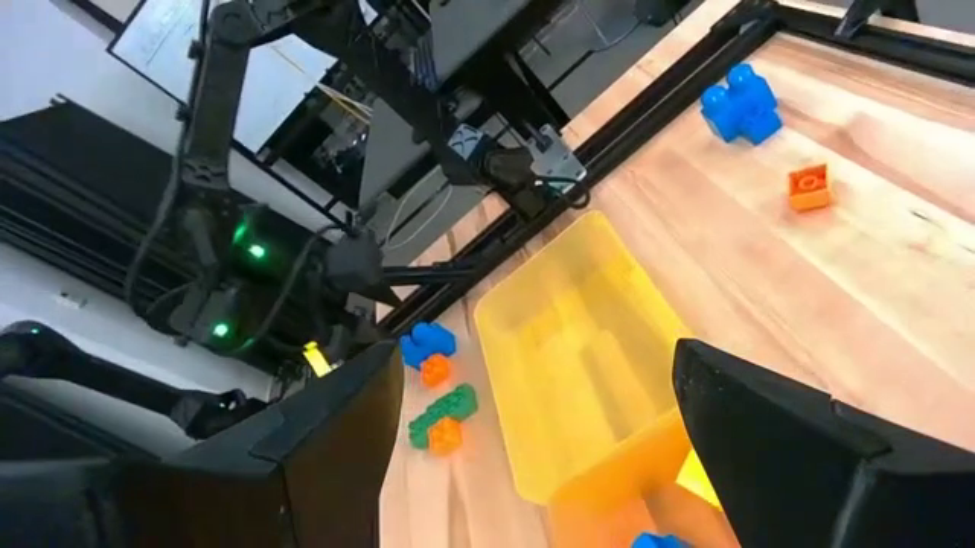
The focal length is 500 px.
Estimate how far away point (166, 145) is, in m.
2.998
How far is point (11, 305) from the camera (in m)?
2.274
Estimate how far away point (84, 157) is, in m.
2.304
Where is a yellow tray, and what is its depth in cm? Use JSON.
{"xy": [581, 328], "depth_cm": 54.8}
